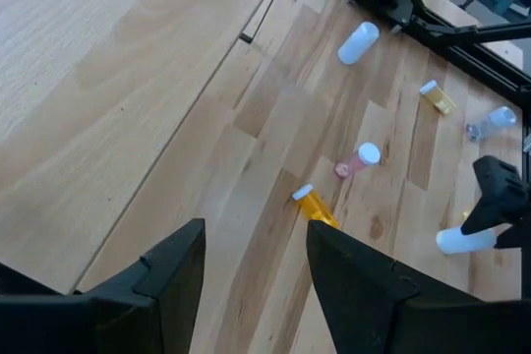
(1) how far left-right is the small orange-yellow bottle at (315,210) relative to the hand
Reply in plain English.
Solution: Looks like 9.0 cm to the right.
(2) how far left-right is the pink bottle at (365,157) relative to the hand
Reply in plain English.
Solution: Looks like 14.6 cm to the right.
(3) What's the remaining forward stroke to the pink bottle at (365,157)? Reply in plain English.
Solution: Close to 26.9 cm.
(4) In the direction the gripper is pointing, how far off is the small orange-yellow bottle at (315,210)? Reply in plain English.
Solution: That'd be 26.0 cm.
